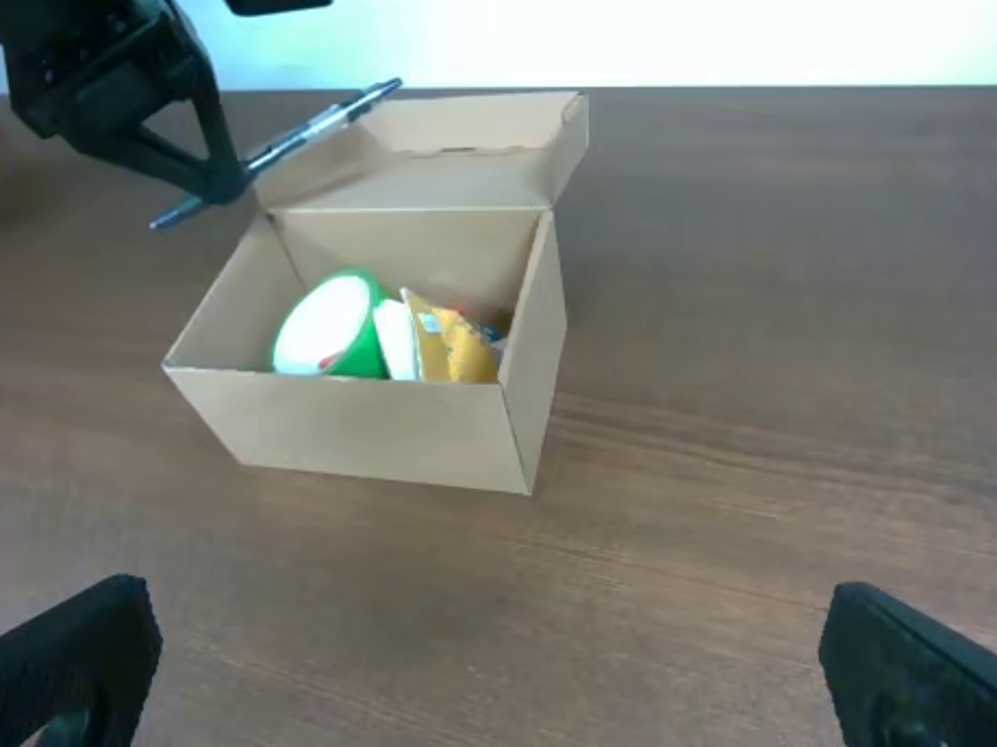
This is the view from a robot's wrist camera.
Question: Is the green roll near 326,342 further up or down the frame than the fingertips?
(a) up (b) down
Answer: a

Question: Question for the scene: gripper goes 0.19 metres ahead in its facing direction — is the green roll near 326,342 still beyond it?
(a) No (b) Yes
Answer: b

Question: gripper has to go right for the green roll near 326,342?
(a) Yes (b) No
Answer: b

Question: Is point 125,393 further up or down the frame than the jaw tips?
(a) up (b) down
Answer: a

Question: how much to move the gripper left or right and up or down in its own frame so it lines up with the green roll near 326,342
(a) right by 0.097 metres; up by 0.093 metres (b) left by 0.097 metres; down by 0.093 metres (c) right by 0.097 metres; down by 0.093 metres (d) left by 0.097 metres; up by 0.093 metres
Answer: b

